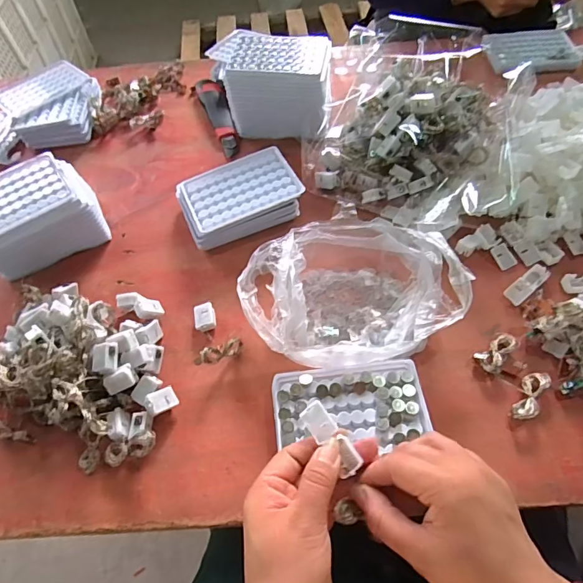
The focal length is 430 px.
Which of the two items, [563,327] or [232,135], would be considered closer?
[563,327]

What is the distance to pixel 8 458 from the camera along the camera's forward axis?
1.292ft

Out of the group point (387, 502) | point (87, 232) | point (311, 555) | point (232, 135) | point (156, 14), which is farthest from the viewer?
point (156, 14)

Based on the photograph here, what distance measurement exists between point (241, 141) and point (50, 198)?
0.879 feet

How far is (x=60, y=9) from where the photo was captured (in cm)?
147.3

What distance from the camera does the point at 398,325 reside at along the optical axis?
42.7cm

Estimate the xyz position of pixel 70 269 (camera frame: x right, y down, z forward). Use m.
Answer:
(-0.260, -0.026, 0.512)

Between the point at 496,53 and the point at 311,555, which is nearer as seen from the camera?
the point at 311,555

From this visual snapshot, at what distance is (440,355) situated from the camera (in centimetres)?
42.6

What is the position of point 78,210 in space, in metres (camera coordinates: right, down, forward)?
(-0.241, -0.092, 0.491)

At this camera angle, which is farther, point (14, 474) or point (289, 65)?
point (289, 65)

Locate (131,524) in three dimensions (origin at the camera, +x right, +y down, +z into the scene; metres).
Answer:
(-0.131, 0.192, 0.357)

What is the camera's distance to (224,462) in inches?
15.01

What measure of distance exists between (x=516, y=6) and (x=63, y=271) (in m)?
0.86

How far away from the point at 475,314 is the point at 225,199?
0.999ft

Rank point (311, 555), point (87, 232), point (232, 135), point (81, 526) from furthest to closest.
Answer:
point (232, 135)
point (87, 232)
point (81, 526)
point (311, 555)

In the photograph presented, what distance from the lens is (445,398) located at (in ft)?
1.31

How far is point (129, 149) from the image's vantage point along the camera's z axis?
0.64 m

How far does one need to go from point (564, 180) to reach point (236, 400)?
424 millimetres

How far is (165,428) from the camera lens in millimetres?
402

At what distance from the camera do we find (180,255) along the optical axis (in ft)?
1.69

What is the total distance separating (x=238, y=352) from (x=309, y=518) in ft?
0.65

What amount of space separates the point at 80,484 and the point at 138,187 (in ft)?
1.23
